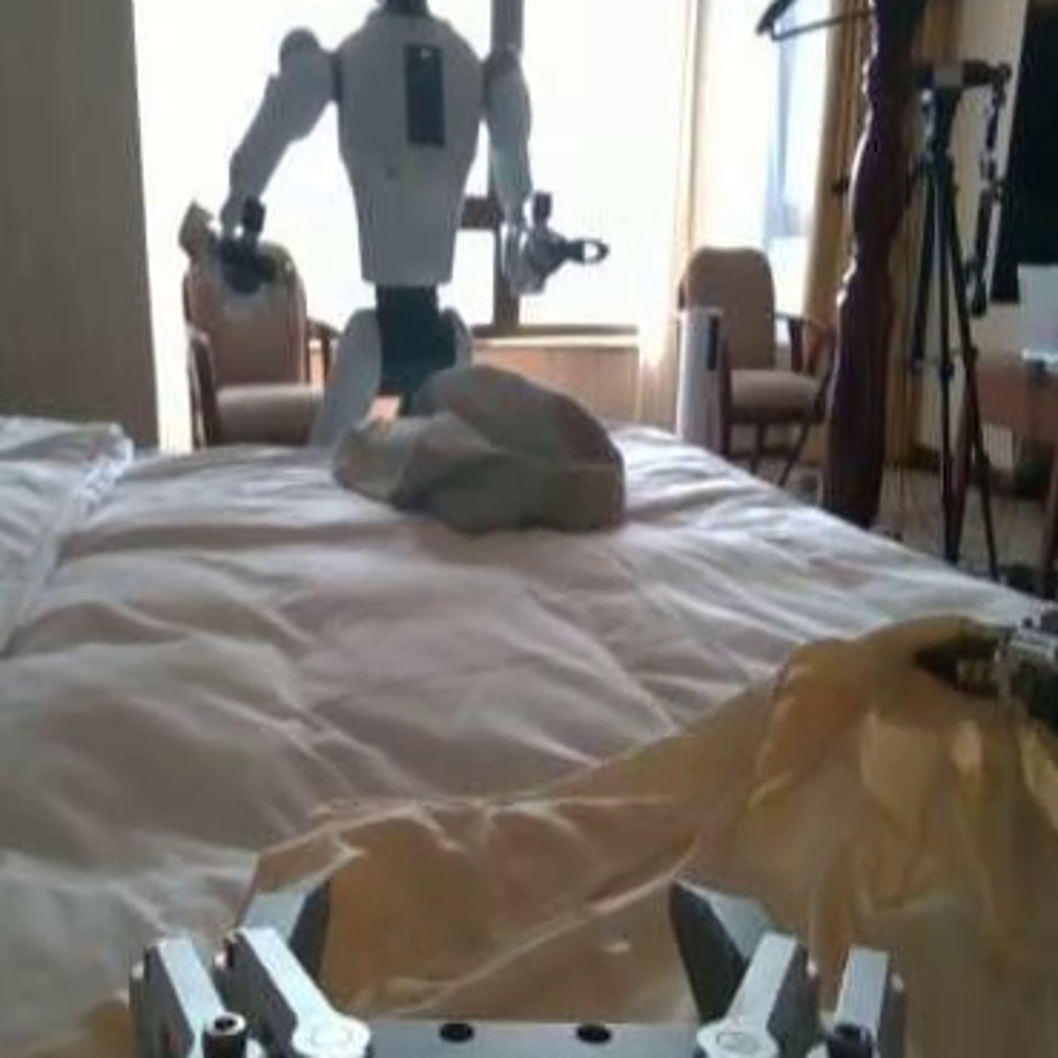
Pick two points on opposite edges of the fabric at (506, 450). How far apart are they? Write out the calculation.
Actual span ≈ 44.8 cm
Edges: (339, 450), (617, 450)
Span in the image = 617 - 339 = 278 px
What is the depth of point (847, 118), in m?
4.70
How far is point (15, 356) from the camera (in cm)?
313.8
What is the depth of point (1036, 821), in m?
0.47
